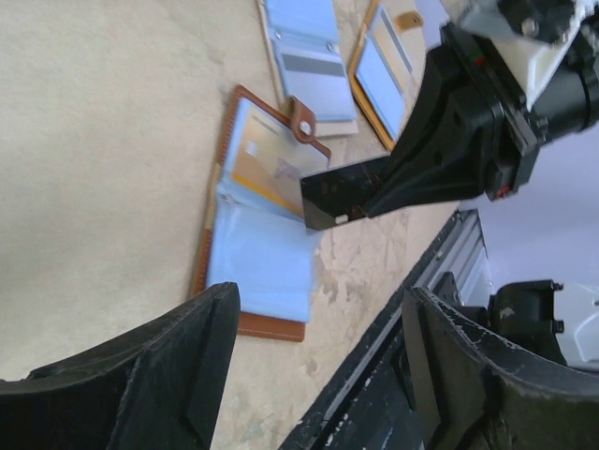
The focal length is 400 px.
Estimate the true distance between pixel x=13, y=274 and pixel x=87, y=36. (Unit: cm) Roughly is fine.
12 cm
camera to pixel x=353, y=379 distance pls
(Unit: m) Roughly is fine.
0.36 m
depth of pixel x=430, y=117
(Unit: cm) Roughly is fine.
21 cm
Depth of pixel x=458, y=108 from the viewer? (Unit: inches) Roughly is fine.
7 in
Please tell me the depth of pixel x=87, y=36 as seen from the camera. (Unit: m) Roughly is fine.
0.21 m
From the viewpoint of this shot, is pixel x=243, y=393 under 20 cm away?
no
